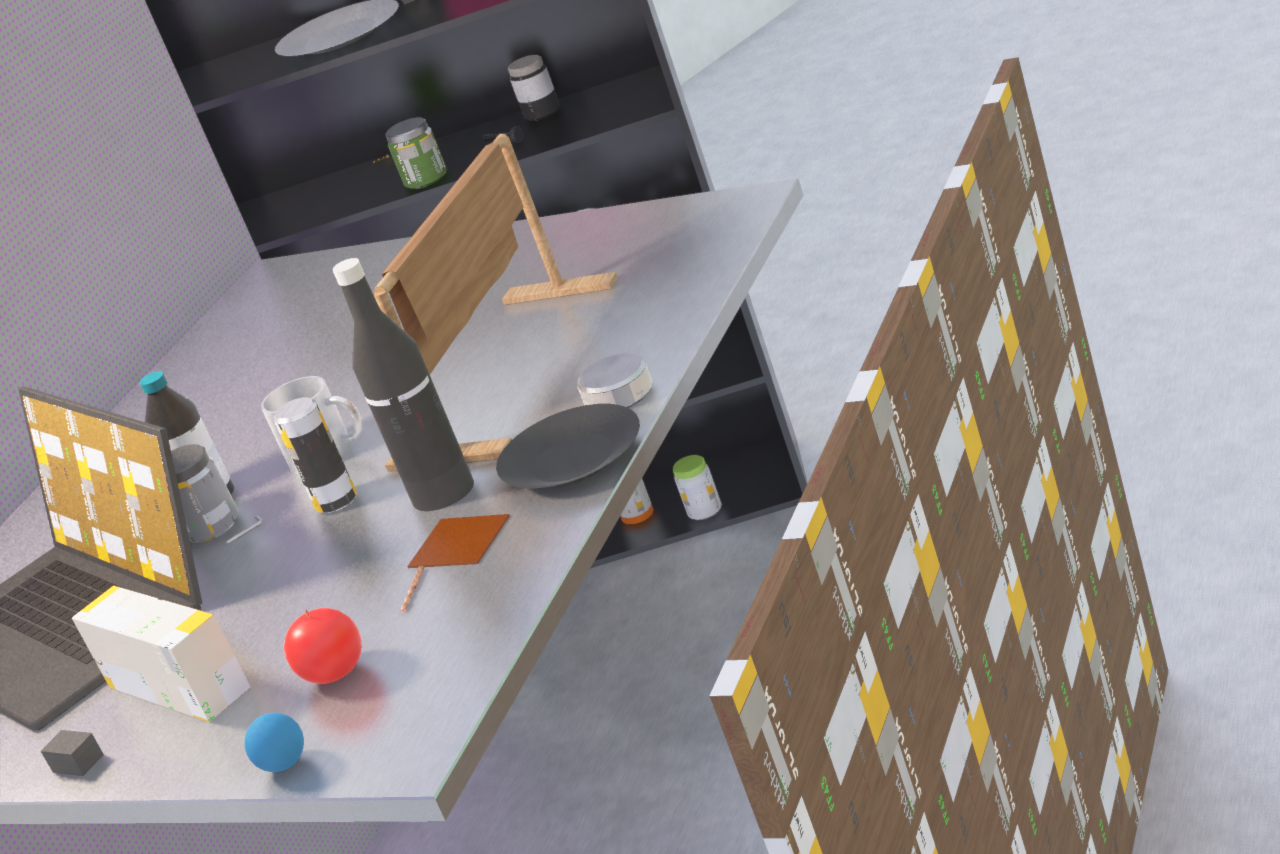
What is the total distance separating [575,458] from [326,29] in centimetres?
149.7

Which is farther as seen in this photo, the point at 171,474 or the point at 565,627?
the point at 565,627

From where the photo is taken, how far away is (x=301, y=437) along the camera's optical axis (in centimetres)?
238.3

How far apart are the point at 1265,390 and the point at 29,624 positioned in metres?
2.25

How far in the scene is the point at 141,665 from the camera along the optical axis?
84.86 inches

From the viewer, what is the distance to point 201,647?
2.11 m

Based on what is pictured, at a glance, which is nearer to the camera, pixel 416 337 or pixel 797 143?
pixel 416 337

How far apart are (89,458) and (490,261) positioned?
556mm

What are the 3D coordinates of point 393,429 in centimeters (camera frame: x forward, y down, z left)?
(231.4, 0.3, 27.5)

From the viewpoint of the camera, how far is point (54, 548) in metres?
2.56

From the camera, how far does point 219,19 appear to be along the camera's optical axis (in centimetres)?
363.2

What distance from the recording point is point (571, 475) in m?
2.32

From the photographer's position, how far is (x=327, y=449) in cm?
240.3

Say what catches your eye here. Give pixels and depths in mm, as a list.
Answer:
- bottle (403, 399): 2295 mm
- tile (459, 541): 2278 mm

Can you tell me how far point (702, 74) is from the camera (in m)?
6.07

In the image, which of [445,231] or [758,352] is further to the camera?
[758,352]

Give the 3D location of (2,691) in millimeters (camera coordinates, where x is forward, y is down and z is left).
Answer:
(2294, 292, 704)

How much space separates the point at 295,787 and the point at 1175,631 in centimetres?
168.3
